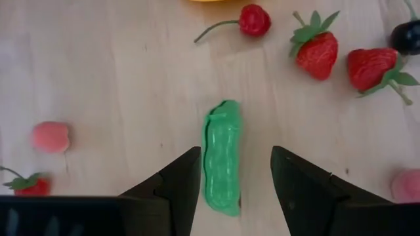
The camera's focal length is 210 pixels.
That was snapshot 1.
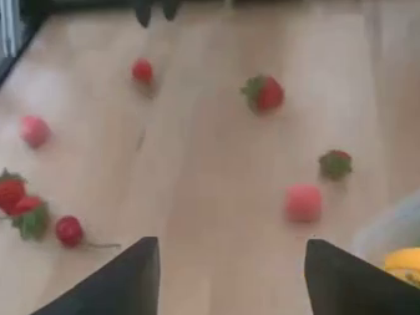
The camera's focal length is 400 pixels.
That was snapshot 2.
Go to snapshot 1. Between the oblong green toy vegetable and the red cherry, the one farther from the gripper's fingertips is the red cherry.
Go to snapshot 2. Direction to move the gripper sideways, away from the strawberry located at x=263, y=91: left.
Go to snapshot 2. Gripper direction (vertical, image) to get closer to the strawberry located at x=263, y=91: up.
